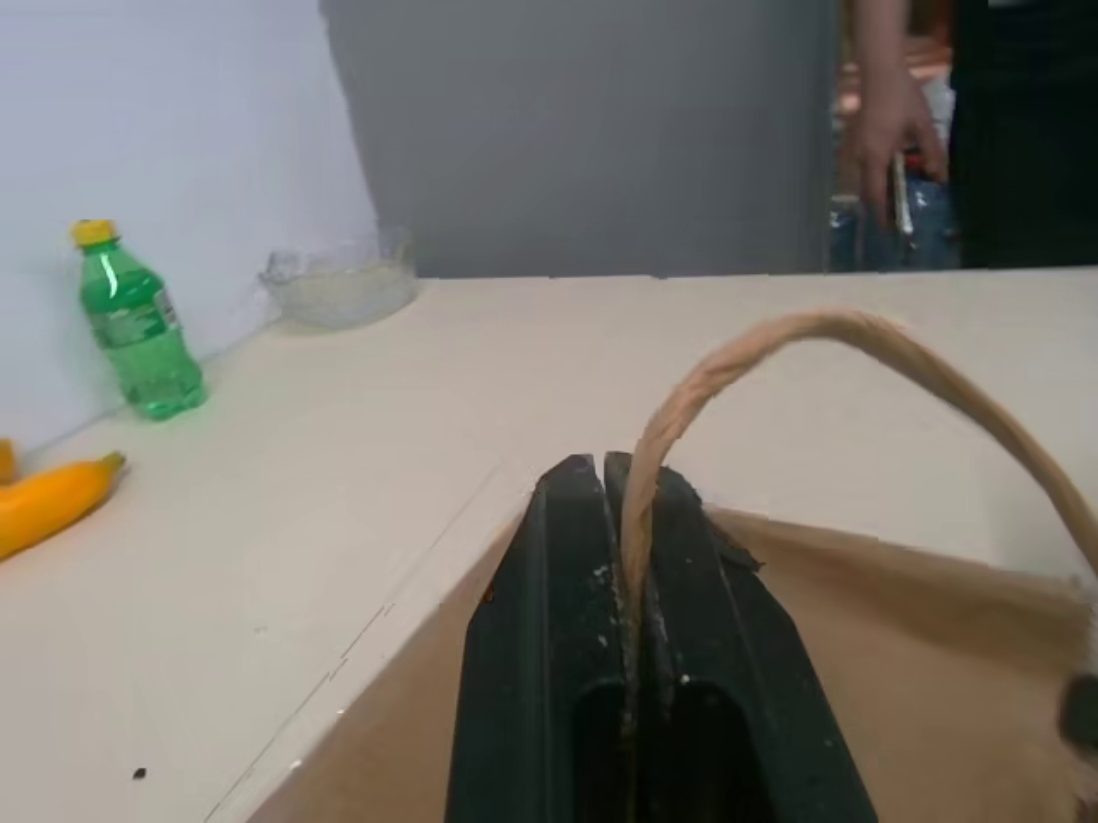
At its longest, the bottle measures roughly 6.3 inches.
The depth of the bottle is 20.3 inches.
